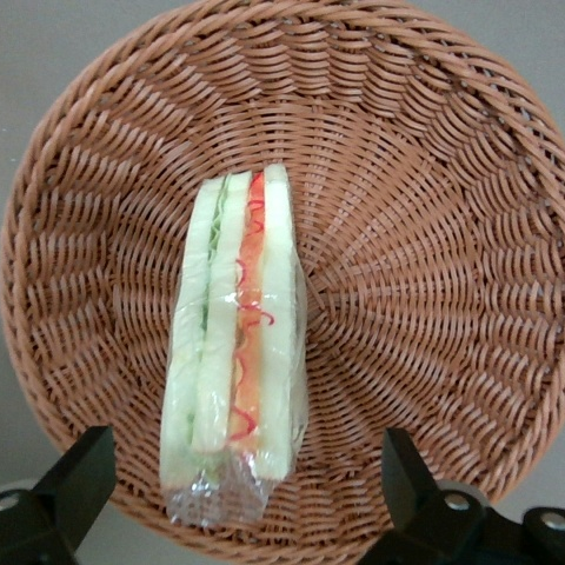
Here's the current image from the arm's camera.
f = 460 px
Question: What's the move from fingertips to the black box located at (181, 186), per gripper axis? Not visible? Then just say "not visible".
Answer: not visible

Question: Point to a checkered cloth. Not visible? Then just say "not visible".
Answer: not visible

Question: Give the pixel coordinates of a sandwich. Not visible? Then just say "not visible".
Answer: (239, 352)

